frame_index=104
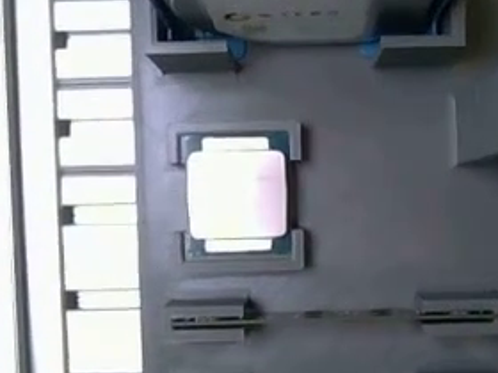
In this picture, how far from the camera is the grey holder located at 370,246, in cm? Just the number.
31.1

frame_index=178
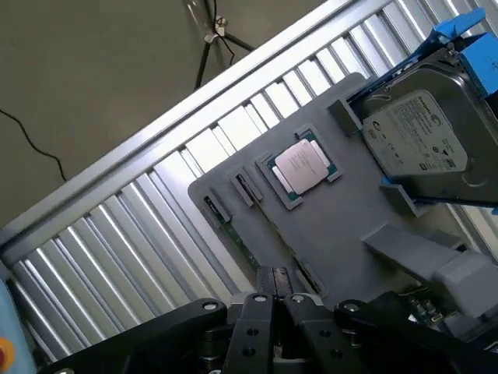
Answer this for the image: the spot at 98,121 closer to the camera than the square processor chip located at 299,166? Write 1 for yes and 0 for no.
0

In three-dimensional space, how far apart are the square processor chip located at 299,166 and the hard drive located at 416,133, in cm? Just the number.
10.4

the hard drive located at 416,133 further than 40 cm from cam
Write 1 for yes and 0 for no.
0

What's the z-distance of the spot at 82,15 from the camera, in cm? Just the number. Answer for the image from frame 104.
33.6

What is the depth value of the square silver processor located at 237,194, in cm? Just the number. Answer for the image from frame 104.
30.3

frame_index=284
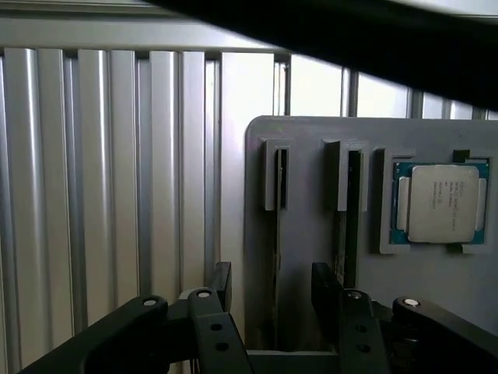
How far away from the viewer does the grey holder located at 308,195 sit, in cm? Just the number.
17.6

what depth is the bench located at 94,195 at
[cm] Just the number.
17.8

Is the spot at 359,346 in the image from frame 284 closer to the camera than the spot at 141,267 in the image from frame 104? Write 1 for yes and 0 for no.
1

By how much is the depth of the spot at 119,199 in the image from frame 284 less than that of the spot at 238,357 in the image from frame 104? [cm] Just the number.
13.6

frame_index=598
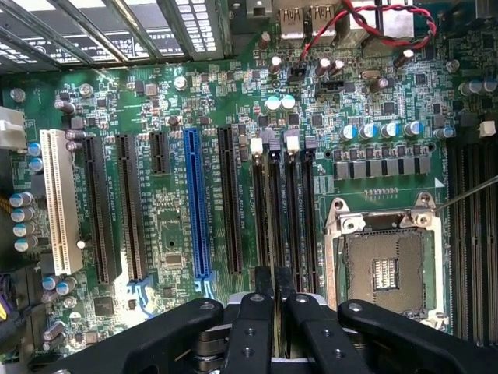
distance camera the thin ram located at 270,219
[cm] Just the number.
19.3

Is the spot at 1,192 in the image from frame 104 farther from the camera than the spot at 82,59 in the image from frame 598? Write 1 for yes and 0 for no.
1

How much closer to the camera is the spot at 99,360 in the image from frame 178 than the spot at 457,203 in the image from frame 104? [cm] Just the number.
23.6

